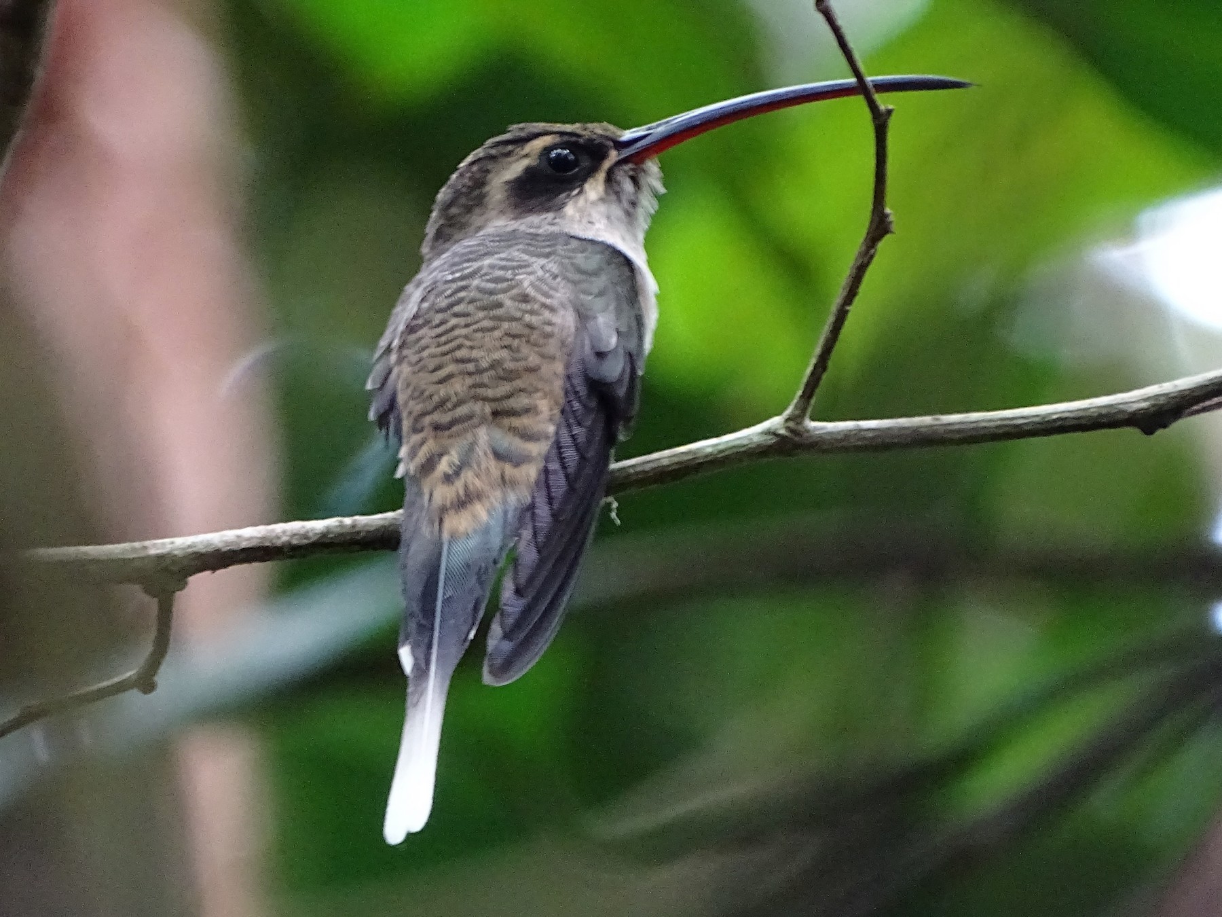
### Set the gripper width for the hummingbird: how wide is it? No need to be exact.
3 centimetres.

